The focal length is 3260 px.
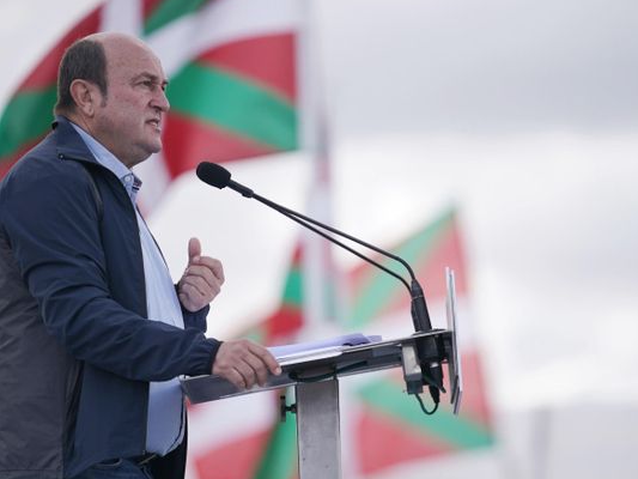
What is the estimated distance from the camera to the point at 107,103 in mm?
6955

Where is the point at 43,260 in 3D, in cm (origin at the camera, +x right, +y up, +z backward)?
(-53, -4, -632)

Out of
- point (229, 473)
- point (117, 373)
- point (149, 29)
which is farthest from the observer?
point (229, 473)

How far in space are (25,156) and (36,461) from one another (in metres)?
0.80

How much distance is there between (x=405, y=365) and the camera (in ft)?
19.9

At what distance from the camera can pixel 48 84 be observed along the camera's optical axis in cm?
1727

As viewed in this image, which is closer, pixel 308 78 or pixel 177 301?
pixel 177 301

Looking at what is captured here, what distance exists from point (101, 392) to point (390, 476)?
29476 millimetres

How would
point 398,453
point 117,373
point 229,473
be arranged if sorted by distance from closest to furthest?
point 117,373
point 229,473
point 398,453

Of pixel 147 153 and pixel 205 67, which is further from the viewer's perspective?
pixel 205 67

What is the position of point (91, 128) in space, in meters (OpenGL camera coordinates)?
(-0.49, 0.24, -6.98)

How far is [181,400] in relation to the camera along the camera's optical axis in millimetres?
6862

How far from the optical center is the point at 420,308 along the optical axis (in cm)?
665

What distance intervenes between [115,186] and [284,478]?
19.7m

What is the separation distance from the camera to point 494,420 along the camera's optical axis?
34165mm

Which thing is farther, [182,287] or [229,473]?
[229,473]

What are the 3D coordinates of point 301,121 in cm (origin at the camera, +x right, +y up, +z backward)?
(-10, 69, -1894)

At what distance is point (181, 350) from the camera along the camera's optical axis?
6.16m

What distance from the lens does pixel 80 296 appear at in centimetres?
623

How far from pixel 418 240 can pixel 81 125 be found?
2681cm

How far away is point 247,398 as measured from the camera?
73.5ft

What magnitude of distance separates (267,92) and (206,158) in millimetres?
1138

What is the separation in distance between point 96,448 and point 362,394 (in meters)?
27.3
